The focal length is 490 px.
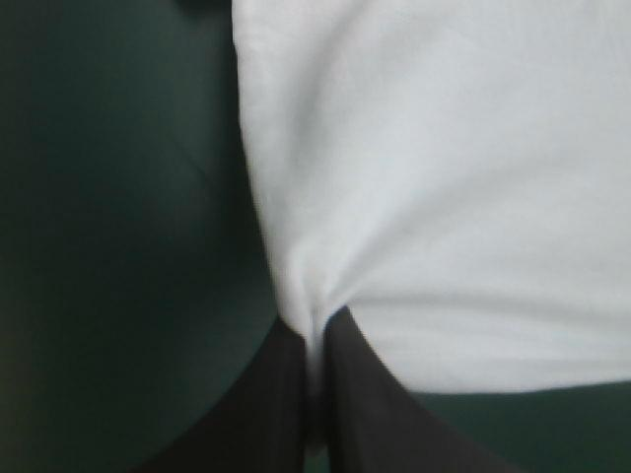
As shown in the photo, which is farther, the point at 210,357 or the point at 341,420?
the point at 210,357

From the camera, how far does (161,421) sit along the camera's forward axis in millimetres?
268

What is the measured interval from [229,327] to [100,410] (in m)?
0.078

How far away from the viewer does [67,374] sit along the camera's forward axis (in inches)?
10.14

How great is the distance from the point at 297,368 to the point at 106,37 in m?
0.248

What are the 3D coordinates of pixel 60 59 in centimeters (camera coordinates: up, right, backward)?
(8.3, -13.6, -26.6)

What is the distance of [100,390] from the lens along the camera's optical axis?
0.857 feet

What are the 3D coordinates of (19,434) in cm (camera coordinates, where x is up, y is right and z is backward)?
(-11.3, -14.9, -25.1)

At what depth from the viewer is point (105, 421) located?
261 mm

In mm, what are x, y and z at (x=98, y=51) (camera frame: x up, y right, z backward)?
(89, -118, -271)

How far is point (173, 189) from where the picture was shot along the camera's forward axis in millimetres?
277

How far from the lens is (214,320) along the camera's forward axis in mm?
276

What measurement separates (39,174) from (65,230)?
0.105 ft

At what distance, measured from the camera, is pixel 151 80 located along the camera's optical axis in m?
0.277

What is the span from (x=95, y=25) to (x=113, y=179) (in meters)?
0.086

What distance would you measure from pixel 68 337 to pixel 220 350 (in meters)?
0.079

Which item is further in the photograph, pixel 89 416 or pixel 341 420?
pixel 89 416

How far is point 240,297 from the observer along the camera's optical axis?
280 mm

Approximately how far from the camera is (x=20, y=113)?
260 mm

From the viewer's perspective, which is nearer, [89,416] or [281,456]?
[281,456]

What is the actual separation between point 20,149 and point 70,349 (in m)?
0.108
